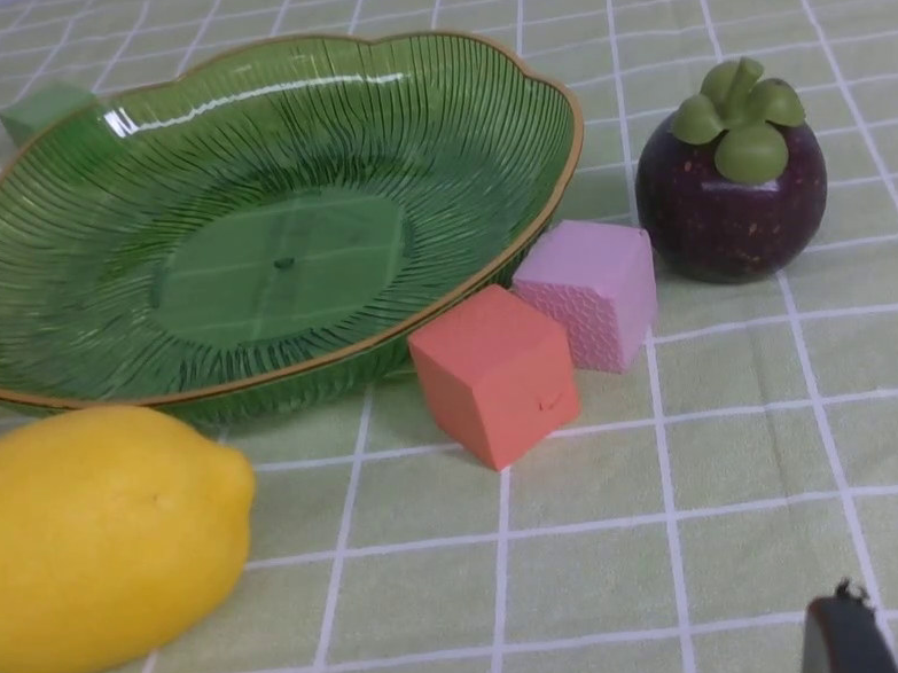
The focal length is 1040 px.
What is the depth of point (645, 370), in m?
0.335
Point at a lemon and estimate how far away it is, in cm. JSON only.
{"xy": [71, 555], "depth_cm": 24.4}
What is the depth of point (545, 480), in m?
0.307
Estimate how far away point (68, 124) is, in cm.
45.0
